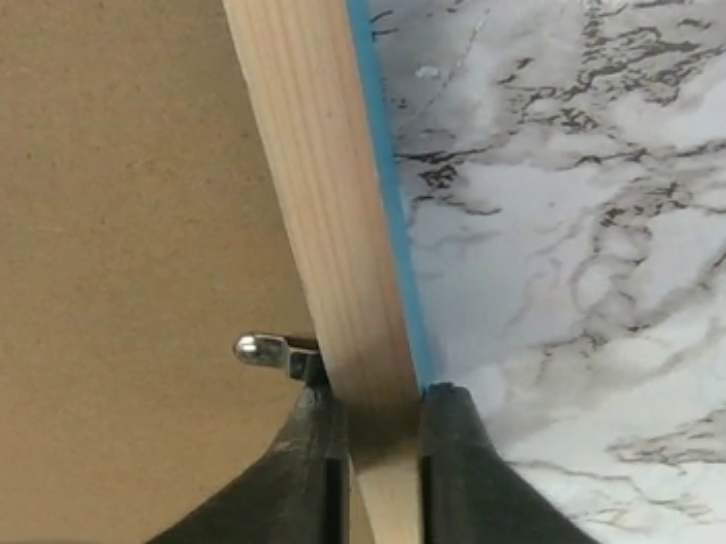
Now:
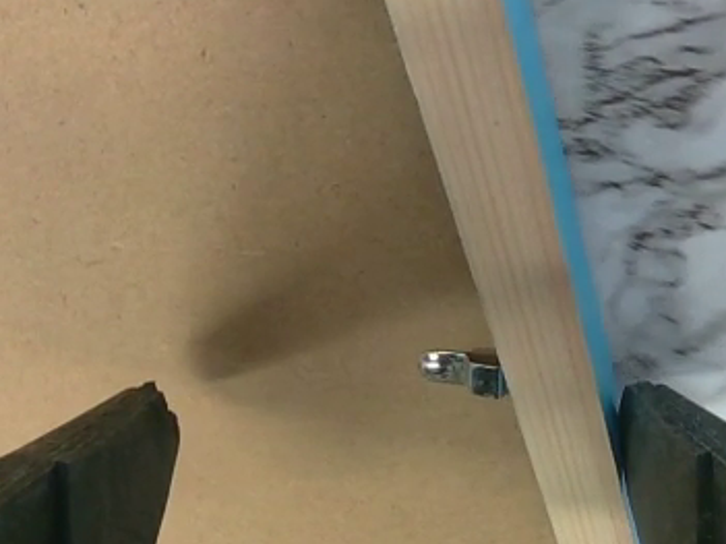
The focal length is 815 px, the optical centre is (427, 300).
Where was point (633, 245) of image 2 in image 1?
[604, 221]
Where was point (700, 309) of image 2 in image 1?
[658, 286]
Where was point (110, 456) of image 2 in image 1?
on the gripper
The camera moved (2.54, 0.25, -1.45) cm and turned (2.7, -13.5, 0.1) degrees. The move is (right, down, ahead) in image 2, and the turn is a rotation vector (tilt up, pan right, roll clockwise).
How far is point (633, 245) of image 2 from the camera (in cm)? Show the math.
Same point in image 1: (604, 221)
Lens distortion: small
With the camera's turn undone = (604, 221) rotated by (-2.7, 13.5, -0.1) degrees = (819, 254)
Parallax in x = 819 − 633 = 186 px
Pixels from centre = 819 − 427 = 392 px
Depth = (focal length × move right − pixels from centre × move ahead) / parallax = (815 × 2.54 − 392 × (-1.45)) / 186 = (2070.1 − (-568.4)) / 186 = 2638.5 / 186 = 14.2 cm
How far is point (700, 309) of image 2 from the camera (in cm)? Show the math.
Same point in image 1: (658, 286)
Lens distortion: small
With the camera's turn undone = (658, 286) rotated by (-2.7, 13.5, -0.1) degrees = (885, 325)
Parallax in x = 885 − 700 = 185 px
Pixels from centre = 885 − 427 = 458 px
Depth = (focal length × move right − pixels from centre × move ahead) / parallax = (815 × 2.54 − 458 × (-1.45)) / 185 = (2070.1 − (-664.1)) / 185 = 2734.2 / 185 = 14.8 cm
